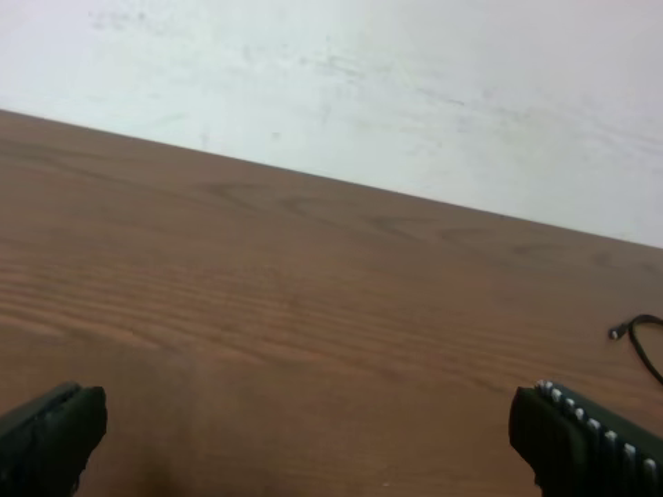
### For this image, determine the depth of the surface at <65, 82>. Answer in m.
about 0.520 m

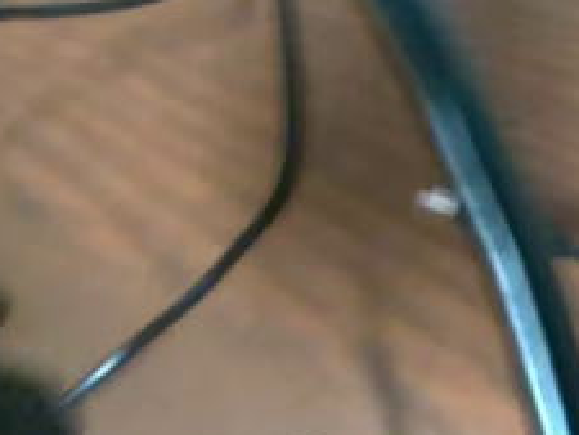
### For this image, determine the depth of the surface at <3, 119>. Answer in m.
about 0.360 m

